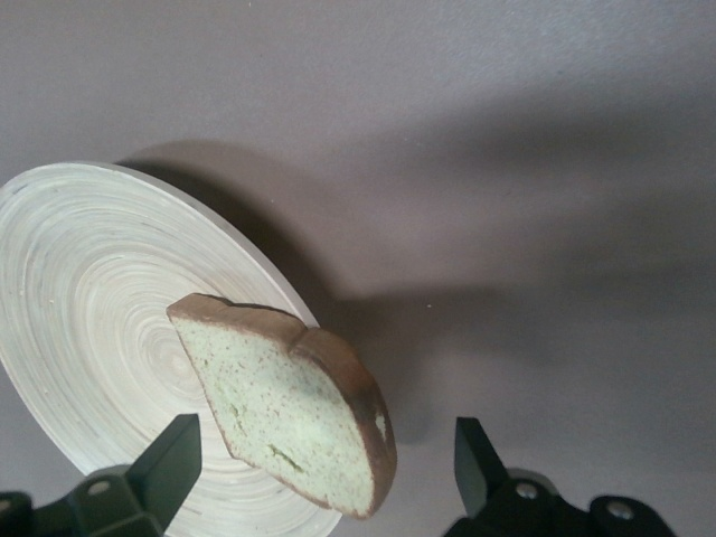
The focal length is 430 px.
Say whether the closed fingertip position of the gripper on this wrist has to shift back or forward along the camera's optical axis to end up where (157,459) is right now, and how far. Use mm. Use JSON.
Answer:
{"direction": "back", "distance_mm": 44}

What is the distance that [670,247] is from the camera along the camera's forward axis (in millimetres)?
173

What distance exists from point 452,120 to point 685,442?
0.609 ft

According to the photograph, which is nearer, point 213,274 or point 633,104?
point 633,104

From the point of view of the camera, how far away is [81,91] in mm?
255

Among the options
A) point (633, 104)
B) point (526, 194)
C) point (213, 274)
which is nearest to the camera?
point (633, 104)

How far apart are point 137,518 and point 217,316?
152 millimetres

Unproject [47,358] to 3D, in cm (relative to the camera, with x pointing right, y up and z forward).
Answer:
(-25.2, -7.1, 34.4)

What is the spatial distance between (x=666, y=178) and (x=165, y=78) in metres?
0.241

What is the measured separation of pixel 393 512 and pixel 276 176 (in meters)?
0.238

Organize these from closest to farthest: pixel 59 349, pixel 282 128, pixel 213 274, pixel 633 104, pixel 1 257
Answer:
pixel 633 104 → pixel 282 128 → pixel 213 274 → pixel 1 257 → pixel 59 349

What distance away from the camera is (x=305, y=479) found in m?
0.238

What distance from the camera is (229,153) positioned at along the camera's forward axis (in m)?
0.234

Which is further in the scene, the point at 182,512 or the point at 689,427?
the point at 182,512

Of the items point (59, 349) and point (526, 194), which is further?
point (59, 349)

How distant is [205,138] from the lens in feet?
0.773

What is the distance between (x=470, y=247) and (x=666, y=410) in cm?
11.8

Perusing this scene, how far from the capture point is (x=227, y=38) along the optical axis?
0.685ft

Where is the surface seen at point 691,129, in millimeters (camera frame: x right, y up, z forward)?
(121, 51, 156)

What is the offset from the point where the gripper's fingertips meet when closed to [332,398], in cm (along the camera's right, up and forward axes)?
(-0.2, 0.1, 3.2)

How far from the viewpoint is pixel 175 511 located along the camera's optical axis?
129 mm

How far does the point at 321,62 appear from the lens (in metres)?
0.196

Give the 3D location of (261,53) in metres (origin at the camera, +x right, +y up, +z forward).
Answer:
(-0.048, 0.104, 0.205)

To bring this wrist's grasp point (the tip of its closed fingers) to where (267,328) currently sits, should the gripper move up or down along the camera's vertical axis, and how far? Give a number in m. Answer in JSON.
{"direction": "up", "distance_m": 0.031}

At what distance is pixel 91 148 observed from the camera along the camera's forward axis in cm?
27.0

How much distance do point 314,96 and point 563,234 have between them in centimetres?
12.9

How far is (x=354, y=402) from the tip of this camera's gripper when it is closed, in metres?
0.028
